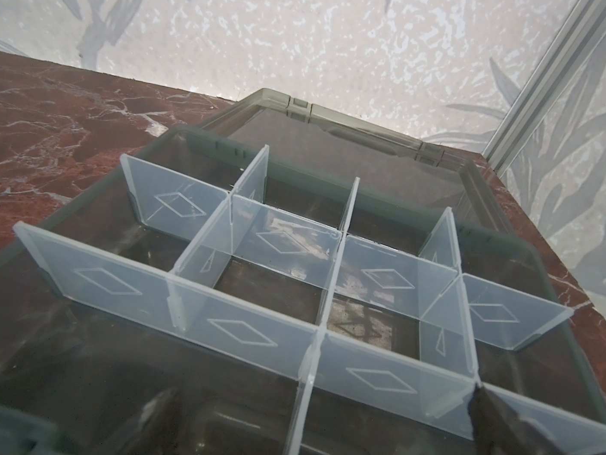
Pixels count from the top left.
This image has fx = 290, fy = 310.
At what distance from the camera does point 452,174 appear?
approximately 37.3 cm
Which object, point 448,146 or point 32,247, has more distance to the camera?
point 448,146
Now find how far point 536,17 is from point 452,174.
approximately 21.2 cm
What's the depth of point 156,332 in this frame?
approximately 17.2 cm
How far from the camera would you say point 228,269 is?
approximately 21.2 cm
What's the z-distance of point 536,17 from the camera?
approximately 36.1 cm
